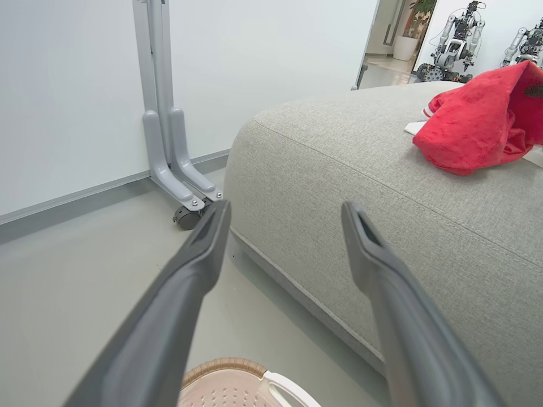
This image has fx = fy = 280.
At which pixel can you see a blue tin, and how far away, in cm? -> blue tin not found
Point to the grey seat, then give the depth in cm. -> (425, 226), 29.2 centimeters
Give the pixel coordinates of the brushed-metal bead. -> not visible
